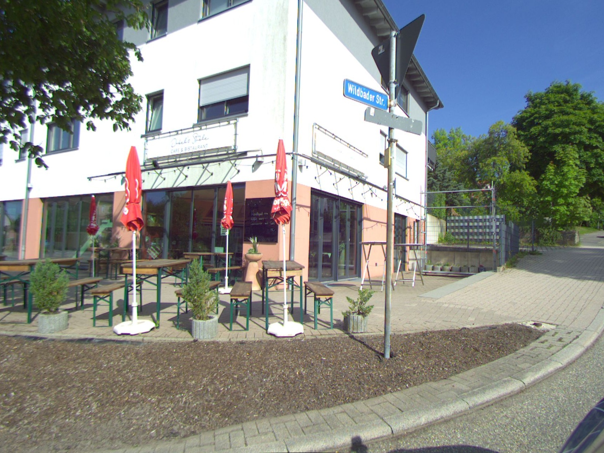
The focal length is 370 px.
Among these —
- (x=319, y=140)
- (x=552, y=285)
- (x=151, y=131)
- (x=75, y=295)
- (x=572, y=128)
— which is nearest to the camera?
(x=75, y=295)

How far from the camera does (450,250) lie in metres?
16.3

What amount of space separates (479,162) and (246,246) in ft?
75.9

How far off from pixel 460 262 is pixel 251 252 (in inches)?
436

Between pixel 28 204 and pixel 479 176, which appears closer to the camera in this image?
pixel 28 204

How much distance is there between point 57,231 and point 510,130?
2594 centimetres

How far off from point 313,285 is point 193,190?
13.8ft

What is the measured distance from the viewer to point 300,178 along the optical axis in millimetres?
9228

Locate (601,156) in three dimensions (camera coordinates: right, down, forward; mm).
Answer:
(19704, -4410, 24490)

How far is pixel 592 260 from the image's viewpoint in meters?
12.4

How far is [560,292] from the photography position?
7374 millimetres

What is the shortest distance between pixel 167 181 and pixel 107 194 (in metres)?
3.11

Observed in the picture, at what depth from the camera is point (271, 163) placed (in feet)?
28.8

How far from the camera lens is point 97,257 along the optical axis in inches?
449

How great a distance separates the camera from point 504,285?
8.26 m

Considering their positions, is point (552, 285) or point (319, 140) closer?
point (552, 285)

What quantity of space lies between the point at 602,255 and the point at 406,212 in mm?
7226

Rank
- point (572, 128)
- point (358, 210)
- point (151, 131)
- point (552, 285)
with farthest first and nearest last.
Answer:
point (572, 128) → point (358, 210) → point (151, 131) → point (552, 285)

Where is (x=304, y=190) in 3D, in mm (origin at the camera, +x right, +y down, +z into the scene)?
(57, -880, 9410)

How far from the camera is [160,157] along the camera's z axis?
1091 cm

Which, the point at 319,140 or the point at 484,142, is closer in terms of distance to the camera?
the point at 319,140

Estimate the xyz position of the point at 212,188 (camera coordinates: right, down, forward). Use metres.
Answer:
(-2.39, -0.98, 9.98)

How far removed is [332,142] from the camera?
34.6ft
